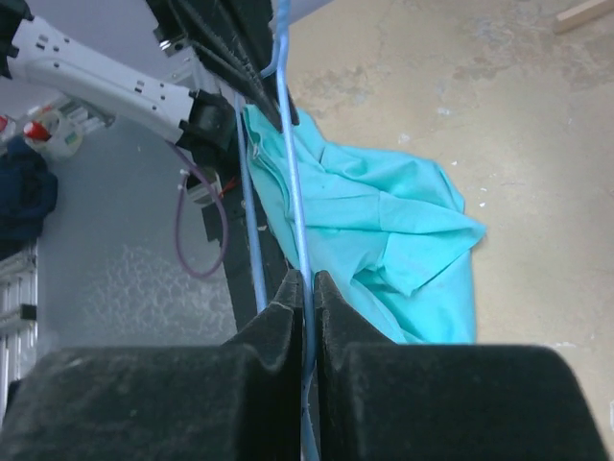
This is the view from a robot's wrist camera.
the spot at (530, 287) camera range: 0.443 meters.
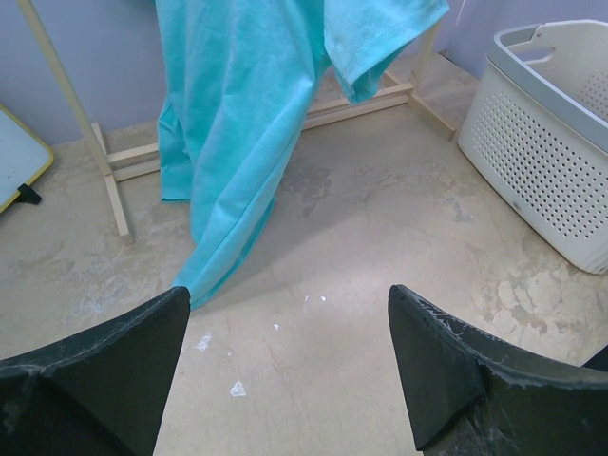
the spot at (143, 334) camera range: 0.106 meters.
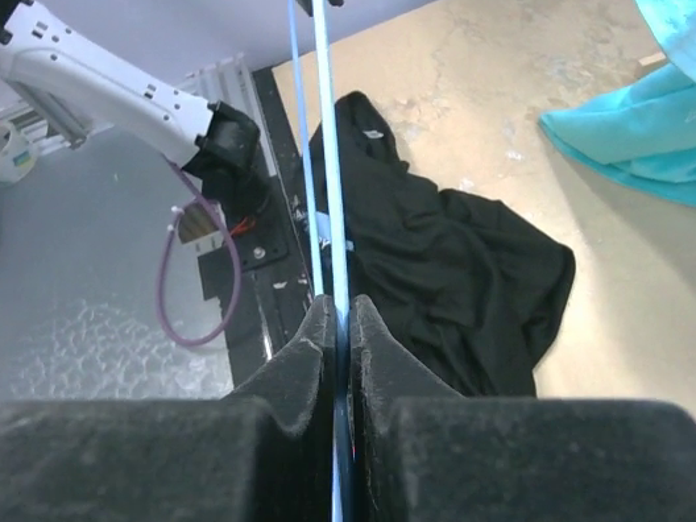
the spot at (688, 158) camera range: 0.511 meters.
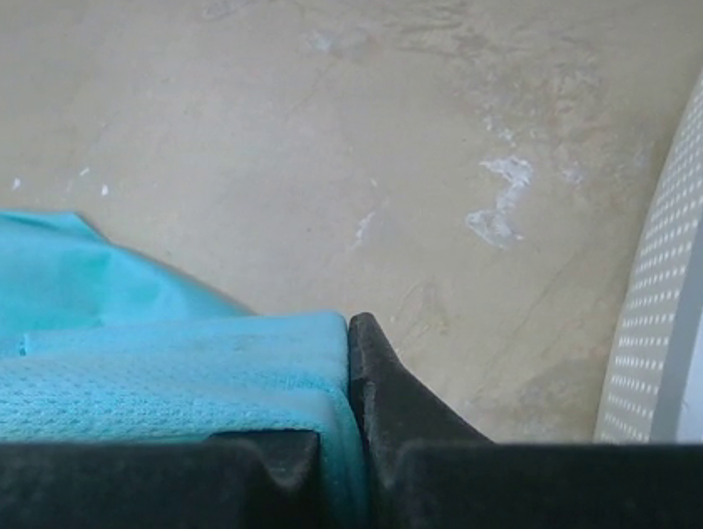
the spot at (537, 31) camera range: 0.426 meters.
